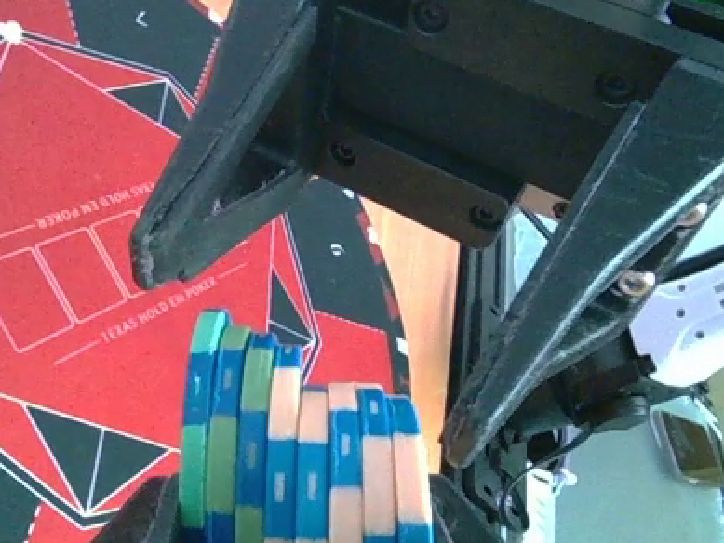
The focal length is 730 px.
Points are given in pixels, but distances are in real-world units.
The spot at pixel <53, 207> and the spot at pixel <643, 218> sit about 12.7 inches from each other.
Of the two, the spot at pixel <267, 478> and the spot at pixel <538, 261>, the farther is the spot at pixel <538, 261>.
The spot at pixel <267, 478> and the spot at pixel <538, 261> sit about 2.5 inches from each other.
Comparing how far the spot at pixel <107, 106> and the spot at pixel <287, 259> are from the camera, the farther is the spot at pixel <287, 259>.
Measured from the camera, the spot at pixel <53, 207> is 14.5 inches away.
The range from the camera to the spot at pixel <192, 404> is 3.3 inches.
